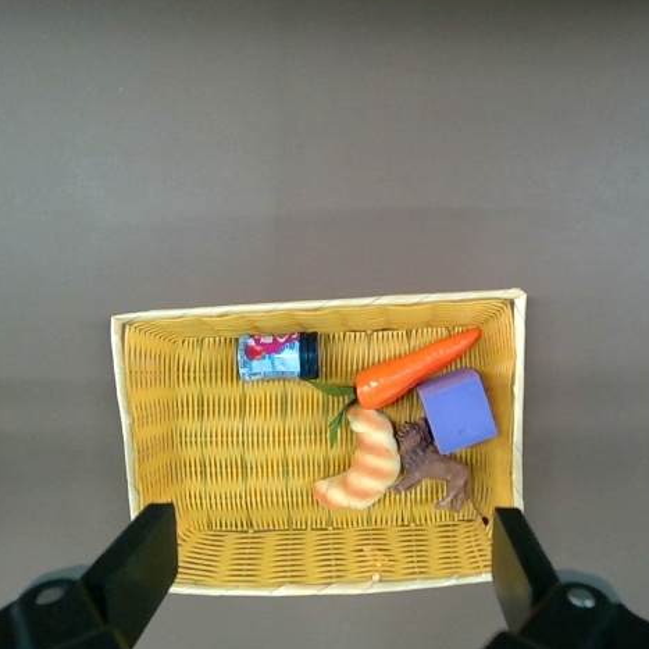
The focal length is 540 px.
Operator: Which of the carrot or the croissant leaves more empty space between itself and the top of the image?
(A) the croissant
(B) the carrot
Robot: A
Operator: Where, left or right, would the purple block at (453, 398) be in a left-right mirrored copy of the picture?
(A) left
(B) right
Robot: A
